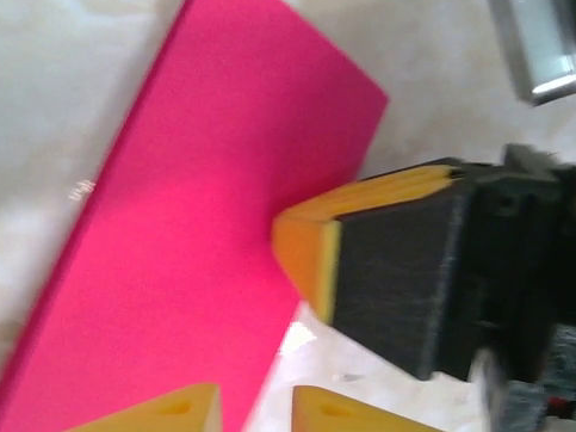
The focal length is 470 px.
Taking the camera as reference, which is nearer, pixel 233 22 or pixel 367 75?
pixel 233 22

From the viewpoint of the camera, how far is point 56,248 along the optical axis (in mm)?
149

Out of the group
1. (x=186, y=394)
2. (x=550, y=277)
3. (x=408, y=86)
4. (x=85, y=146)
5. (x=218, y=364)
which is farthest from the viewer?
(x=408, y=86)

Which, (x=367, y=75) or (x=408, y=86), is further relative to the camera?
(x=408, y=86)

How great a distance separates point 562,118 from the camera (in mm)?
277

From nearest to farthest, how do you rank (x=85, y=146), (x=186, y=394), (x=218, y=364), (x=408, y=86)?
(x=186, y=394) < (x=85, y=146) < (x=218, y=364) < (x=408, y=86)

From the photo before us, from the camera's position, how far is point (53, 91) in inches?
5.71

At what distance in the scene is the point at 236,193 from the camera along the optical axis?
172mm

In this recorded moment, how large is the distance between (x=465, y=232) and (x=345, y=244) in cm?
3.2

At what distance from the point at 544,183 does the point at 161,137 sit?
0.376 feet

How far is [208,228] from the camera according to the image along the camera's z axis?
168 millimetres

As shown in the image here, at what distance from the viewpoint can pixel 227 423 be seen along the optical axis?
18.2 centimetres

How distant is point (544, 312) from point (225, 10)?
0.445 ft

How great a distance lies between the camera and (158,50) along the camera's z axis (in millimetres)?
161

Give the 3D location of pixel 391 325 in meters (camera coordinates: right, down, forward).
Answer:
(0.029, 0.031, 0.135)

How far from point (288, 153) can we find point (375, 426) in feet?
0.40

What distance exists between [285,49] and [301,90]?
1.6 cm

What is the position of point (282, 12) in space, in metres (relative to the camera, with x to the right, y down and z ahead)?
(-0.002, -0.074, 0.175)

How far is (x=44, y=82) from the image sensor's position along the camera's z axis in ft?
0.47

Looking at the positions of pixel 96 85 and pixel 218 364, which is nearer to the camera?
pixel 96 85

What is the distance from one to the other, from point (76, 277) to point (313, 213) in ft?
0.26

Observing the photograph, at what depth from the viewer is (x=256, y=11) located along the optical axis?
17.0 cm

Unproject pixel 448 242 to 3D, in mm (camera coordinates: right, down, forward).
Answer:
(41, 7, 124)
